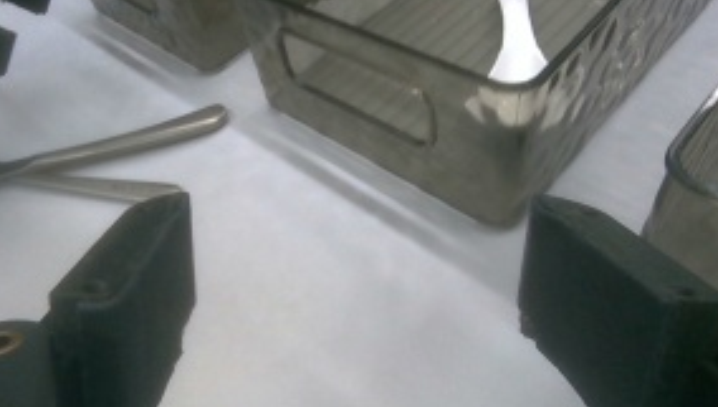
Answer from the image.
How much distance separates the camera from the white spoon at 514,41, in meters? ~0.279 meters
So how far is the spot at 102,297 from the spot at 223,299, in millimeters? ~166 millimeters
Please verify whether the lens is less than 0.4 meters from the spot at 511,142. yes
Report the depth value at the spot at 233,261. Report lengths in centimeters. ~23.7 centimeters
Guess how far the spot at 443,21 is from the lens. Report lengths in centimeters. ~32.1 centimeters
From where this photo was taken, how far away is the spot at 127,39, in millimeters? ~361 millimeters
